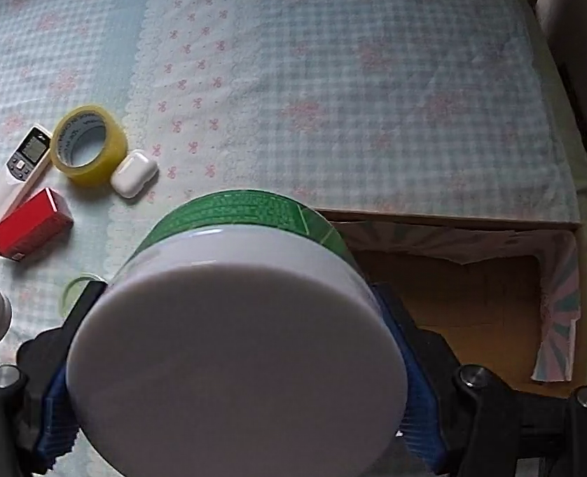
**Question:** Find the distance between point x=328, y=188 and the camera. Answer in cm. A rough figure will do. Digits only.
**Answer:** 47

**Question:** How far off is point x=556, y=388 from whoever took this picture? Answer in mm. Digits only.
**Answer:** 334

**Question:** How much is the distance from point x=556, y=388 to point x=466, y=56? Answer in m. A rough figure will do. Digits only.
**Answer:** 0.41

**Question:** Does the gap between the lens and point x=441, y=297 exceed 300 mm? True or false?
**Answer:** True.

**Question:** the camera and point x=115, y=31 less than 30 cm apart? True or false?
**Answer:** False.

